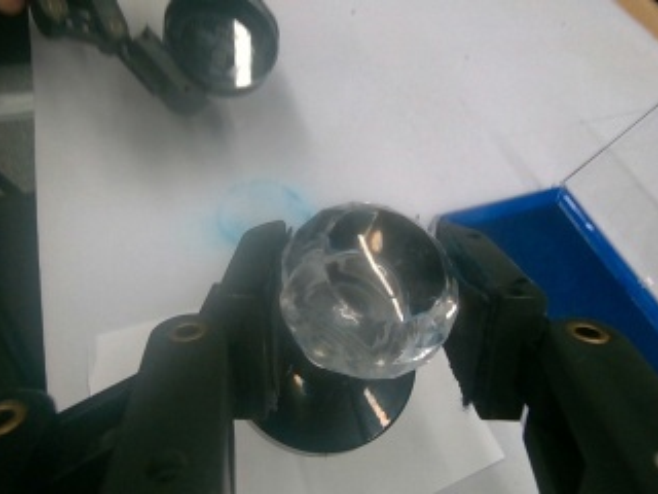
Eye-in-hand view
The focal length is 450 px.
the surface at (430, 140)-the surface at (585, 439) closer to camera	the surface at (585, 439)
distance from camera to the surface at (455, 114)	30.0 centimetres
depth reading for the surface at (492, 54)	34.6 centimetres
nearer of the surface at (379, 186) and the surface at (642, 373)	the surface at (642, 373)
